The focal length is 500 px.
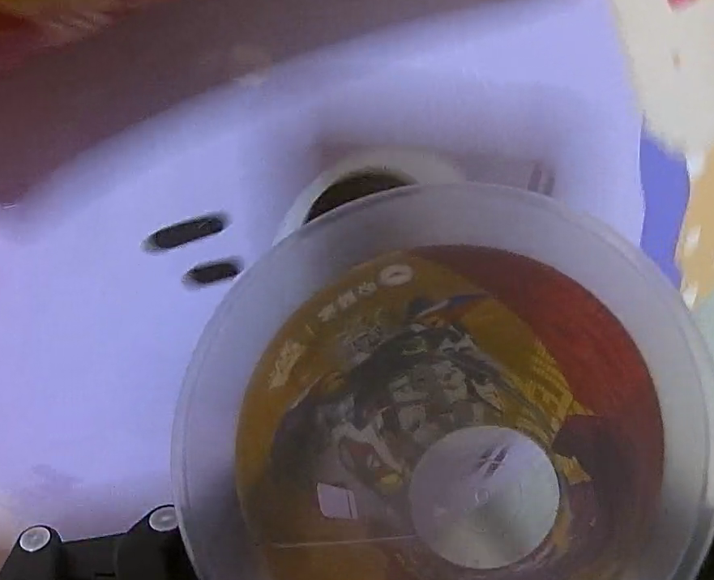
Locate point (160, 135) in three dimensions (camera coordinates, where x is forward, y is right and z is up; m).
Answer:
(0.135, -0.060, 0.044)

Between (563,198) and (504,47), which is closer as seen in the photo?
(504,47)

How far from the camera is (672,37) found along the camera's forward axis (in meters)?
0.177

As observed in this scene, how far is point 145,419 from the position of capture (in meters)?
0.188

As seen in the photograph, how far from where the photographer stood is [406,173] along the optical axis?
0.173m

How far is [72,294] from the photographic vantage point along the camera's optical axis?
0.150 meters

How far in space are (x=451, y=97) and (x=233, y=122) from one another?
0.076 m

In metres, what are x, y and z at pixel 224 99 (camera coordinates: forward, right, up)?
(0.137, -0.041, 0.055)

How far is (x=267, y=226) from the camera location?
0.543 feet

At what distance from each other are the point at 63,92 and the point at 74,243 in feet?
0.155

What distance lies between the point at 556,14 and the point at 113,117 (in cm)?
15.7

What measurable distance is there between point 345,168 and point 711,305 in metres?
0.344

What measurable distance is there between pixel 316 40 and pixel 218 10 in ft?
0.104

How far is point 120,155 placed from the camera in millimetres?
134

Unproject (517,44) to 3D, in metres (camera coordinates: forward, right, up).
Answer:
(0.158, 0.055, 0.090)

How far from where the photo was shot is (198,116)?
0.137m

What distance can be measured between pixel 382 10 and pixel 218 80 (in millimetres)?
54

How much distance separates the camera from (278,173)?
15.6cm

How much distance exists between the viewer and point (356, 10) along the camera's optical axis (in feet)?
0.442

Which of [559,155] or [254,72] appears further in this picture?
[559,155]

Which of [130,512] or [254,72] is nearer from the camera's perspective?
[254,72]
